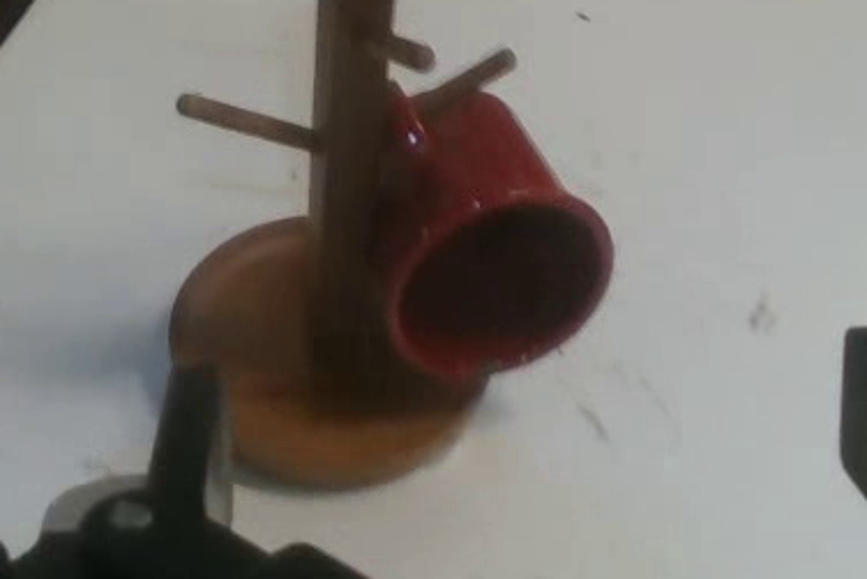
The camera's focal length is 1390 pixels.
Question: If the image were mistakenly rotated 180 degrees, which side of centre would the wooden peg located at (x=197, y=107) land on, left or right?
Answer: Right.

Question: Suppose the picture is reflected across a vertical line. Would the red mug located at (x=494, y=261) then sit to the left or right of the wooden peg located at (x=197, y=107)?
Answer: Left.

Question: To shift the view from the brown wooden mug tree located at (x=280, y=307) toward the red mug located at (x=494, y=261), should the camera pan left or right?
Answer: Right.

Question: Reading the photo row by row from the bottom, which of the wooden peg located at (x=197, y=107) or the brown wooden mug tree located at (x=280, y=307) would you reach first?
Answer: The brown wooden mug tree.

